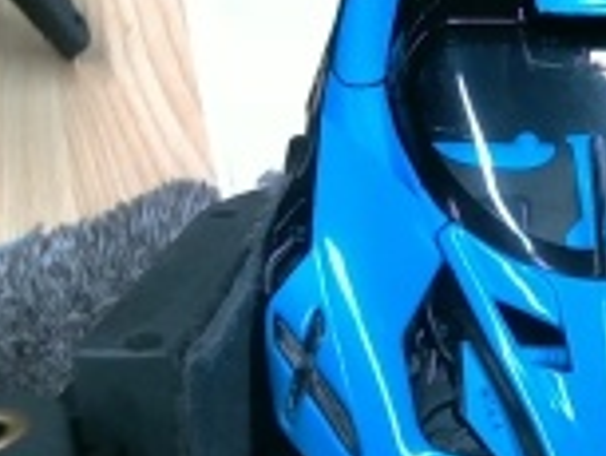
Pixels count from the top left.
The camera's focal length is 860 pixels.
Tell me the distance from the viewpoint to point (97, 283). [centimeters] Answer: roughly 24.2 cm
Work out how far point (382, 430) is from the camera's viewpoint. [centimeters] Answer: roughly 7.1 cm
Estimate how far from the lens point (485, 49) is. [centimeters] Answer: roughly 8.1 cm
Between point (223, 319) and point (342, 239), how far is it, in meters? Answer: roughly 0.012 m
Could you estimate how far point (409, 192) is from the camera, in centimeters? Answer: roughly 7.8 cm
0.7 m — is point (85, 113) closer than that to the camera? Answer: yes
